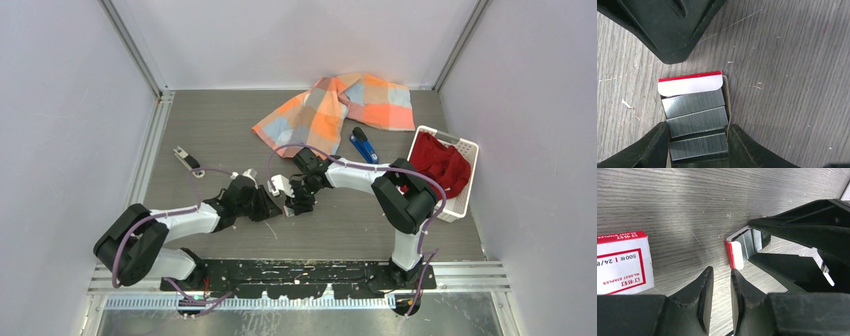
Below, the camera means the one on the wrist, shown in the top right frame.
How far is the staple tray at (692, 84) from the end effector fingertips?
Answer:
31mm
